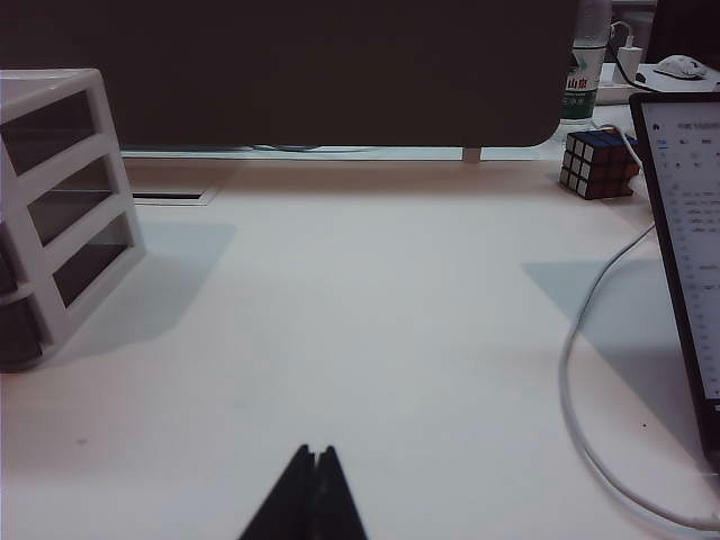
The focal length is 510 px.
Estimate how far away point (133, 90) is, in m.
0.627
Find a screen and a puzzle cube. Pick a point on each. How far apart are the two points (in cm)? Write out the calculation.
Screen: pixel (686, 237), depth ≈ 29.4 cm
Puzzle cube: pixel (595, 165), depth ≈ 55.2 cm
Gap across the image ≈ 11.2 cm
Depth gap = 55.2 − 29.4 = 25.8 cm
Straight-line distance = √(gap across the image² + depth gap²) = √(11.2² + 25.8²) = 28.1 cm
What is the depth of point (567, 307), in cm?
40.1
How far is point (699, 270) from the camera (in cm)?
29.0
